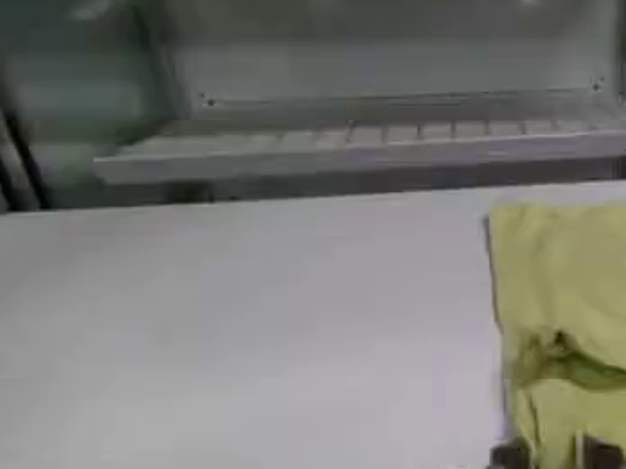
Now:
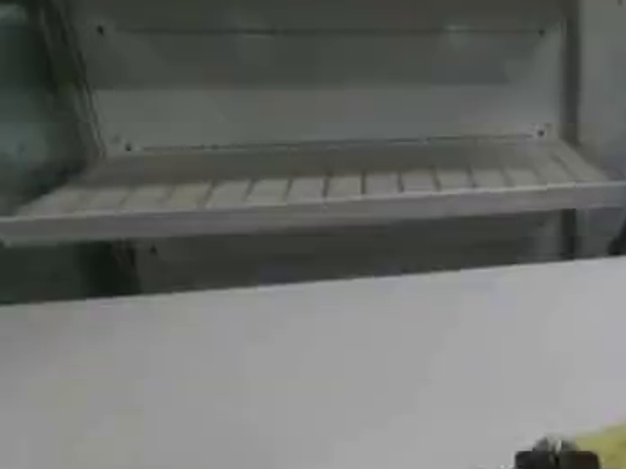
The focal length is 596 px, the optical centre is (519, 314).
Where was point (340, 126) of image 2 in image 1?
[402, 82]
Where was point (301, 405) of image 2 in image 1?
[339, 280]
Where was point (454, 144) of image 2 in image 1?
[510, 98]
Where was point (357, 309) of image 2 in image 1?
[396, 216]
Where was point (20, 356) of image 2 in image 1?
[116, 243]
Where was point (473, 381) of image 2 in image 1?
[491, 267]
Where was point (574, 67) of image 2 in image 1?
out of view
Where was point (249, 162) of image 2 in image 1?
[316, 114]
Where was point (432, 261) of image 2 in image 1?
hidden
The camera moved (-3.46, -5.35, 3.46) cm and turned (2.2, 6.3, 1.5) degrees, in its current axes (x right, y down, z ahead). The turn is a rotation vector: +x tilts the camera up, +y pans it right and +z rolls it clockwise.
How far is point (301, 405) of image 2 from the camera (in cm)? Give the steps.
In image 1: (339, 280)
Lens distortion: small
With the camera's turn undone = (339, 280) rotated by (-2.2, -6.3, -1.5) degrees = (264, 308)
Parallax in y = 308 - 405 = -97 px
Pixels from centre = 308 - 314 = -6 px
Depth = (focal length * move down - pixels from centre * move ahead) / parallax = (596 * (-5.35) - (-6) * 3.46) / (-97) = (-3188.6 - (-20.76)) / (-97) = -3167.84 / (-97) = 32.7 cm
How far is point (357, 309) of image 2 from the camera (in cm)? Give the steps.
In image 1: (396, 216)
Lens distortion: small
With the camera's turn undone = (396, 216) rotated by (-2.2, -6.3, -1.5) degrees = (324, 241)
Parallax in y = 241 - 309 = -68 px
Pixels from centre = 241 - 314 = -73 px
Depth = (focal length * move down - pixels from centre * move ahead) / parallax = (596 * (-5.35) - (-73) * 3.46) / (-68) = (-3188.6 - (-252.58)) / (-68) = -2936.02 / (-68) = 43.2 cm
